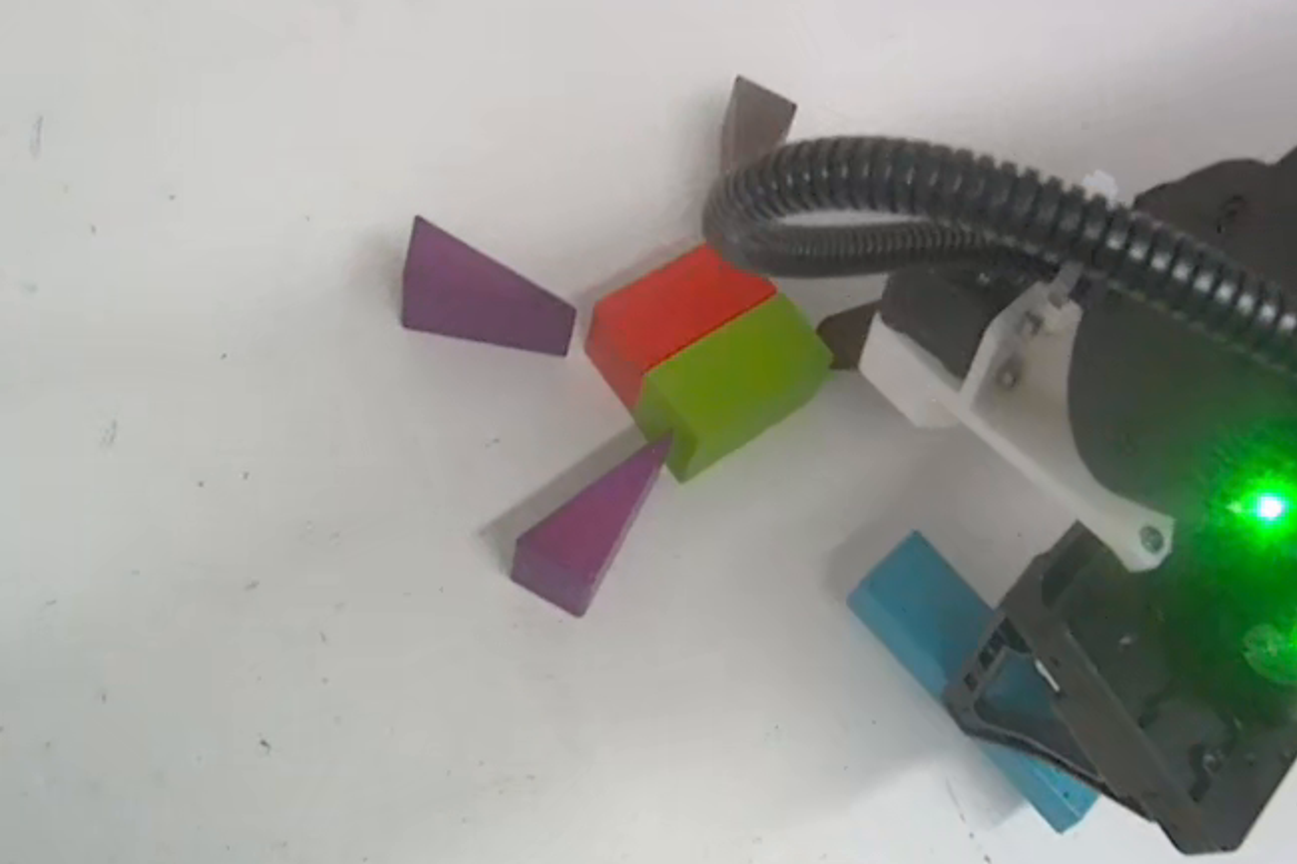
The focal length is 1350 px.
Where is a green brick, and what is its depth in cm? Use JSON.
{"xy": [757, 362], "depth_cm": 45.1}
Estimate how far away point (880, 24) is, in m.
0.575
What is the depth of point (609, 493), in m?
0.428
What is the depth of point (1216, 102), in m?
0.589
